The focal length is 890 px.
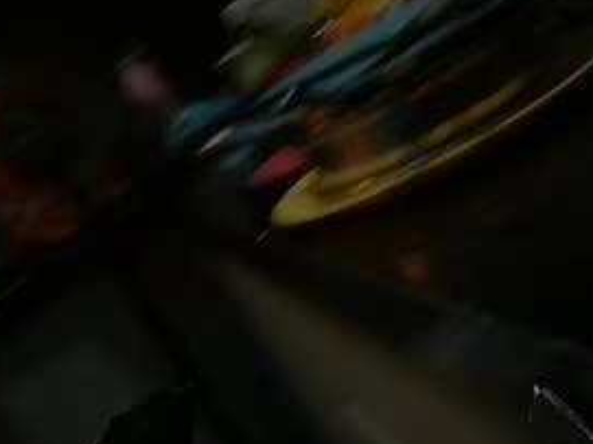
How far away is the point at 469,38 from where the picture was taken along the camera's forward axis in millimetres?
470

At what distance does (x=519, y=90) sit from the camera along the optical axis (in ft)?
1.54

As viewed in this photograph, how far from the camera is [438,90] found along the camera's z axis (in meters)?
0.47

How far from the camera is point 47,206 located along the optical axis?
4.303ft

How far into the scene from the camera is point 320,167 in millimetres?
518

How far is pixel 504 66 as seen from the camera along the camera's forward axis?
1.552 ft

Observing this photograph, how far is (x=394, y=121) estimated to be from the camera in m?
0.48

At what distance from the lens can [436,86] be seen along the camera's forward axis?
18.57 inches

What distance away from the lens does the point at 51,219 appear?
1.32 metres
